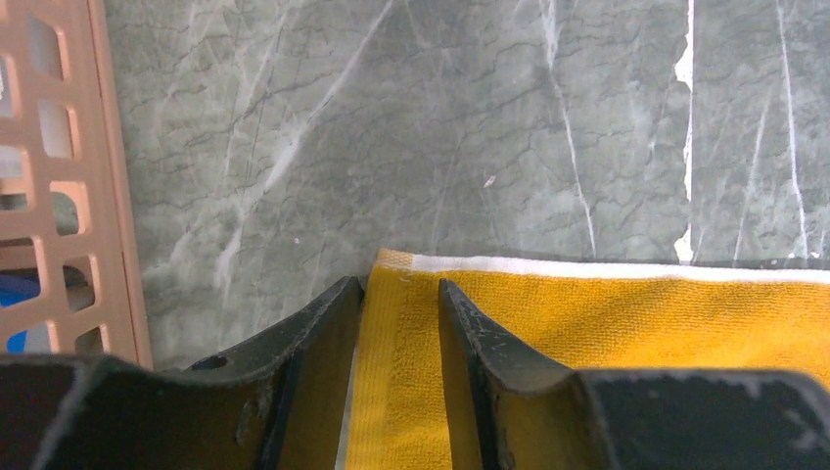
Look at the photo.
(1) Relative to the gripper, how far over to the left or right is the yellow-and-brown towel at [606, 315] in m? Count right as positive.
Solution: 0.082
